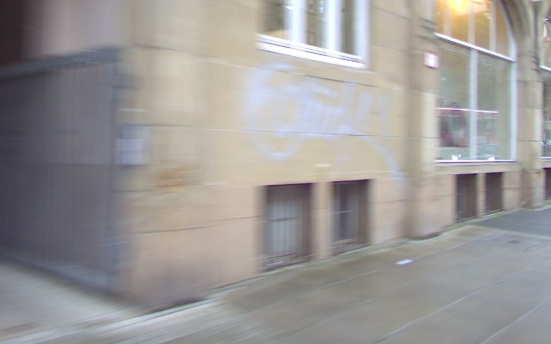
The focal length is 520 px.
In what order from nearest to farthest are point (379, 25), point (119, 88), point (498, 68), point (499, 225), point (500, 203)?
point (119, 88), point (379, 25), point (499, 225), point (500, 203), point (498, 68)

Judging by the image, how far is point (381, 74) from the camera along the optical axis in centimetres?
689

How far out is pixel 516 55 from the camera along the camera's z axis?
10662mm

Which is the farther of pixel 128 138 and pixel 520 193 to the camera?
pixel 520 193

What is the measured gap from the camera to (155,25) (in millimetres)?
4072

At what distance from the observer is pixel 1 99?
17.3ft

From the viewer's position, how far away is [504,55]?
10220mm

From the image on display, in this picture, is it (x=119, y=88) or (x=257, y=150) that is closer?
(x=119, y=88)

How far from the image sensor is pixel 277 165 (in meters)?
5.43

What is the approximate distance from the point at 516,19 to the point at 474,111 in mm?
1884

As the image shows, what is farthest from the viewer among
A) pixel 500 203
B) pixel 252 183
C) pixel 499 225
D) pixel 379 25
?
pixel 500 203

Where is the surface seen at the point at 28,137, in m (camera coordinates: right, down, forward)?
(-2.53, -0.34, 5.02)

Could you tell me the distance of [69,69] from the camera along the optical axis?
4.56 metres

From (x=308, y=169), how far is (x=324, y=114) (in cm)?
67

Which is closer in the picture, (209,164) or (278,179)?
(209,164)

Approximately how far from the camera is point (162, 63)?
4.10m

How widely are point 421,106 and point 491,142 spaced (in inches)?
176

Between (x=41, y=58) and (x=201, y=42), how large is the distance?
1.66 m

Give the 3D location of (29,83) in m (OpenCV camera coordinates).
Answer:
(-2.53, -0.87, 4.98)

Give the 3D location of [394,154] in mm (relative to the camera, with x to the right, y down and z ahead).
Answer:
(1568, -231, 7168)

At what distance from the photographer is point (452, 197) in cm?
845

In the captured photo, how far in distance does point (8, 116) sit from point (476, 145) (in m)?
9.28

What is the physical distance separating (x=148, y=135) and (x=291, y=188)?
2.36 meters
